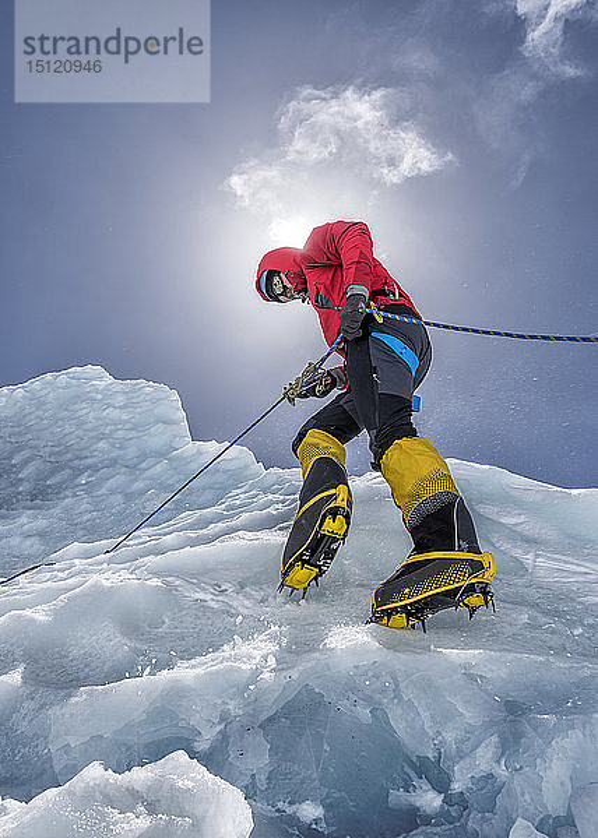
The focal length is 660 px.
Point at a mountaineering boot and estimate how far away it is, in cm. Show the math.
Location: (433, 542)
Edges: (421, 437), (424, 629)
Size in pixels = √((424 − 421)² + (629 − 437)²) = 192 px
Physical size ≈ 49.2 cm
Distance from the camera = focal length × physical size / size in pixels = 660 × 49.2 / 192 = 169.1 cm
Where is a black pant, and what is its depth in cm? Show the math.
Location: (377, 384)
Edges: (344, 443), (412, 313)
Size in pixels = √((412 − 344)² + (443 − 313)²) = 147 px
Physical size ≈ 47.1 cm
Distance from the camera = focal length × physical size / size in pixels = 660 × 47.1 / 147 = 211.5 cm
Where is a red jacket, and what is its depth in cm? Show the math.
Location: (336, 271)
Edges: (266, 254), (412, 303)
Size in pixels = √((412 − 266)² + (303 − 254)²) = 154 px
Physical size ≈ 57.9 cm
Distance from the camera = focal length × physical size / size in pixels = 660 × 57.9 / 154 = 248.1 cm
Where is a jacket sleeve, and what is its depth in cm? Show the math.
Location: (352, 252)
Edges: (344, 221), (368, 293)
Size in pixels = √((368 − 344)² + (293 − 221)²) = 76 px
Physical size ≈ 26.2 cm
Distance from the camera = focal length × physical size / size in pixels = 660 × 26.2 / 76 = 227.5 cm
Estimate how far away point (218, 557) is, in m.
2.297
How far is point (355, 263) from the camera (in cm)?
221.5
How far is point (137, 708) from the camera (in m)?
1.447
